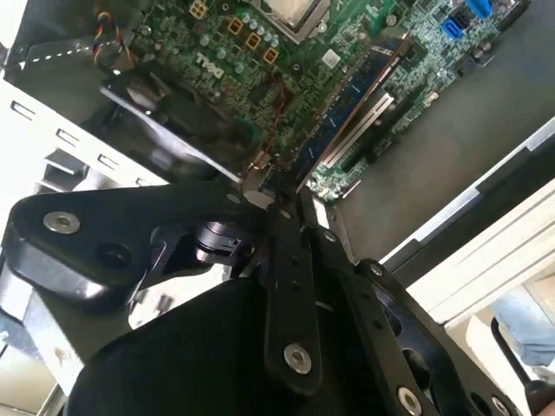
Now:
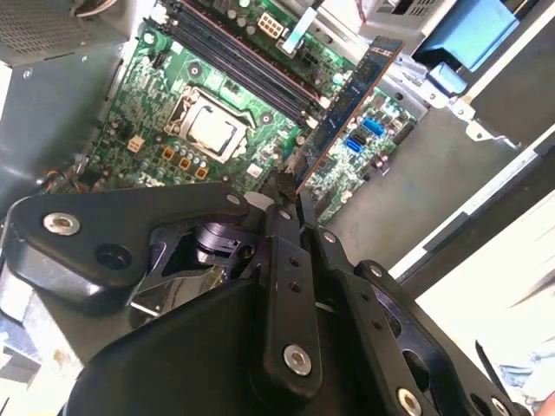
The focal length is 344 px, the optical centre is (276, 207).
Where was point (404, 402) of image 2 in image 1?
on the gripper
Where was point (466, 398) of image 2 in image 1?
on the gripper
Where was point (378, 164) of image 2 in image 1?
[477, 55]
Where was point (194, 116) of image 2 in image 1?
out of view
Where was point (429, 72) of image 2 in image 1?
out of view
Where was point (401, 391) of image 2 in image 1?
on the gripper
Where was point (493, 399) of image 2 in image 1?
on the gripper
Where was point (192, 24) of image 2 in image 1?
out of view
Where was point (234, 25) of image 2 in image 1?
out of view
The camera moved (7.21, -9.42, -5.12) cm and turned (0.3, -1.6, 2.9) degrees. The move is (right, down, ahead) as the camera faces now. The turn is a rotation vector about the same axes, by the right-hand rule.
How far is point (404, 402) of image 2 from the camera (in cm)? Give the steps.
In image 1: it moves with the camera, so can't triangulate
Depth by eye ≈ 6.3 cm
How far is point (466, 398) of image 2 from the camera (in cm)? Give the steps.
In image 1: it moves with the camera, so can't triangulate
Depth by eye ≈ 7.6 cm
